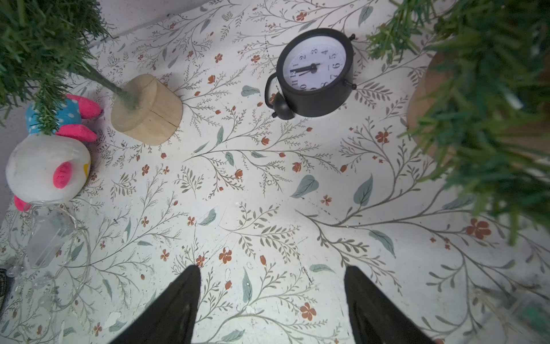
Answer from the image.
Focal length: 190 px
Please determine whether the surface at <436, 331> is closer to the camera than the surface at <124, 30>.
a: No
b: Yes
b: Yes
Kindly provide the distance between the surface at <240, 130> and the surface at <193, 250>.
a: 34.8 centimeters
b: 23.7 centimeters
c: 16.1 centimeters
c: 16.1 centimeters
Say whether the surface at <66, 238> is located less than 10 centimeters from the camera that shot this.
a: Yes
b: No
b: No
